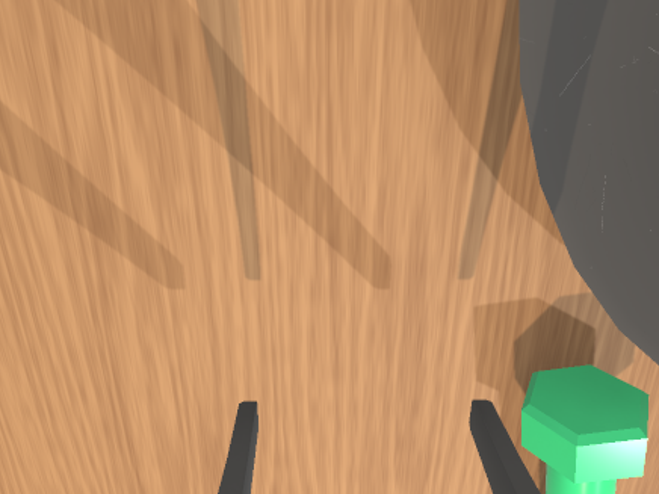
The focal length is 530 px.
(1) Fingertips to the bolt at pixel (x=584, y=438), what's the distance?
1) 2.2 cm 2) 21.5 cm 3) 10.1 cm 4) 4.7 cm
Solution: 4) 4.7 cm
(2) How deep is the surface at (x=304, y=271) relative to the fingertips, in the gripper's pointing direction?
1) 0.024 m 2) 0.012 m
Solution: 1) 0.024 m
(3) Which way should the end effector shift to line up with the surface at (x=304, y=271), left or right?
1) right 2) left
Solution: 2) left
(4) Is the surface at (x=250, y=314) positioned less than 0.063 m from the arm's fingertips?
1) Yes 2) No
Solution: 1) Yes
